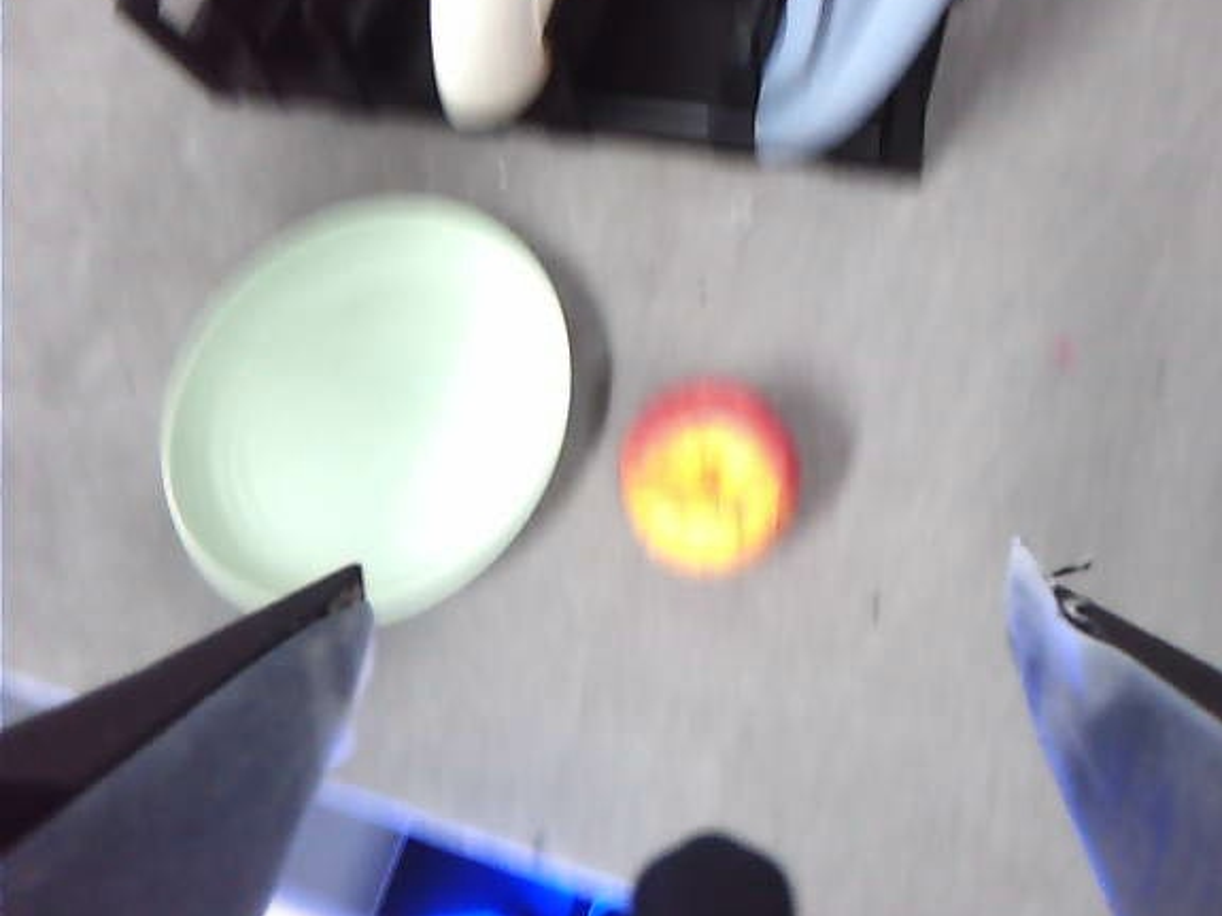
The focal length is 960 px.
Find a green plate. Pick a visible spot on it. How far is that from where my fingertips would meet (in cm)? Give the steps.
Where the fingertips would meet: at (696, 592), depth ≈ 13.4 cm
Green plate: at (366, 404), depth ≈ 46.1 cm
Ahead = object depth - fingertip depth = 46.1 - 13.4 = 32.7 cm
Right of the fingertips ≈ -15.8 cm
Down from the fingertips ≈ -2.7 cm
Total distance = √(ahead² + right² + down²) = √(32.7² + (-15.8)² + (-2.7)²) = 36.4 cm
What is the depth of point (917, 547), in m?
0.386
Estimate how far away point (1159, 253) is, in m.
0.402
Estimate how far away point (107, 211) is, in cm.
53.5
